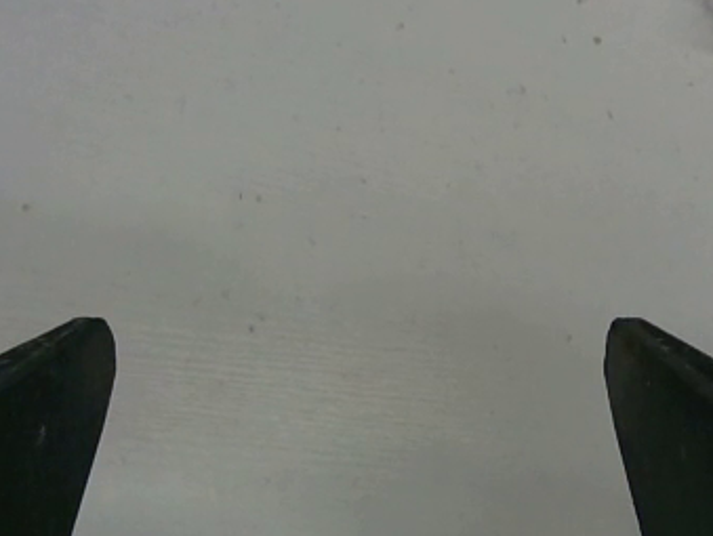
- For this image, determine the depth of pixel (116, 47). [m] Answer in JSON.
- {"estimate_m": 0.359}
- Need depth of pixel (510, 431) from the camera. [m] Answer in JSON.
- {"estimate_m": 0.382}
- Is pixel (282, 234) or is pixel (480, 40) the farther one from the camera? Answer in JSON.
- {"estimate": "pixel (480, 40)"}
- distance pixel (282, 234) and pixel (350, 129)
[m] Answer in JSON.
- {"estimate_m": 0.065}
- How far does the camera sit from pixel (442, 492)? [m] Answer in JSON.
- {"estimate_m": 0.361}
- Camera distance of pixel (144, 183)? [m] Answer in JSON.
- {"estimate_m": 0.348}
